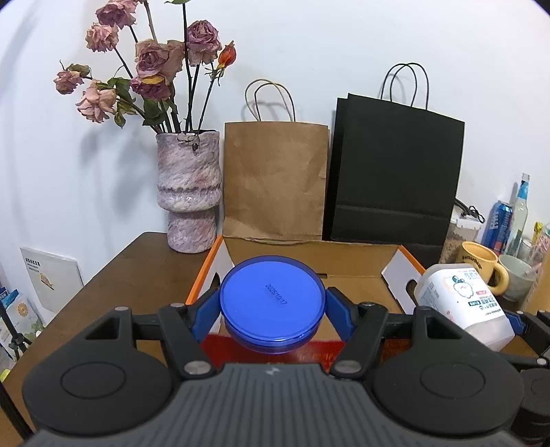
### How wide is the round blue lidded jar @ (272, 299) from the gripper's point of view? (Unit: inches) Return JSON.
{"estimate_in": 2.4}

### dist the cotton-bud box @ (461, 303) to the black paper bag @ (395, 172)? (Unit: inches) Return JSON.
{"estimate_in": 13.2}

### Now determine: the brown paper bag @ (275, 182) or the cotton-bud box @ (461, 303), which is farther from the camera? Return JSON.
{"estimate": "brown paper bag"}

